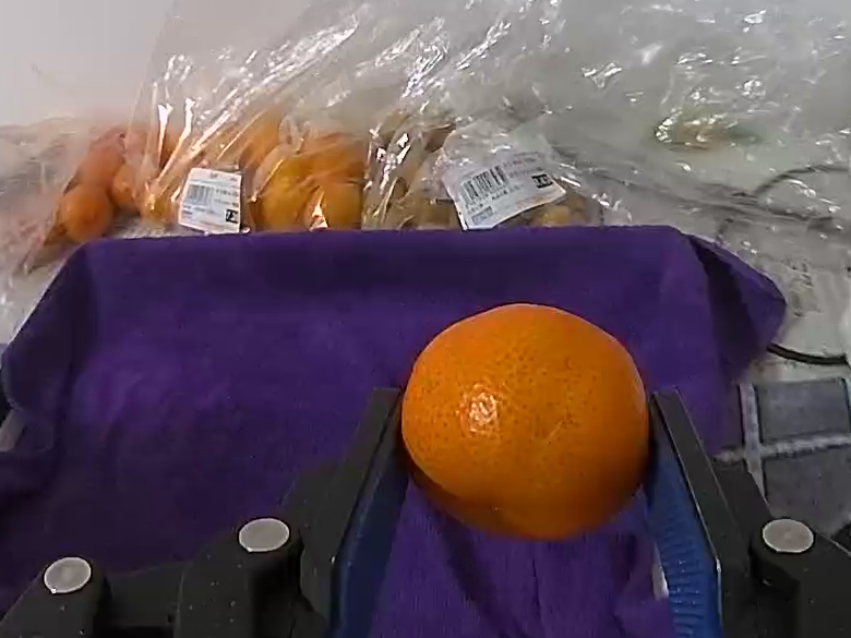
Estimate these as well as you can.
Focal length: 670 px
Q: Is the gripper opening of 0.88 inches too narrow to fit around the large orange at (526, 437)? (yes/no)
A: Yes
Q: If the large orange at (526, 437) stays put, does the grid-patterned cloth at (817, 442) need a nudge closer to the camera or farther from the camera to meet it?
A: closer
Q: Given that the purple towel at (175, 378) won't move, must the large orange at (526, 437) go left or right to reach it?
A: left
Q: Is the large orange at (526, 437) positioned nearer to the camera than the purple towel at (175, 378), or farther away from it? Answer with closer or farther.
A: closer
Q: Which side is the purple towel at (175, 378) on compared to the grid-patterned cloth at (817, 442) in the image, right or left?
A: left
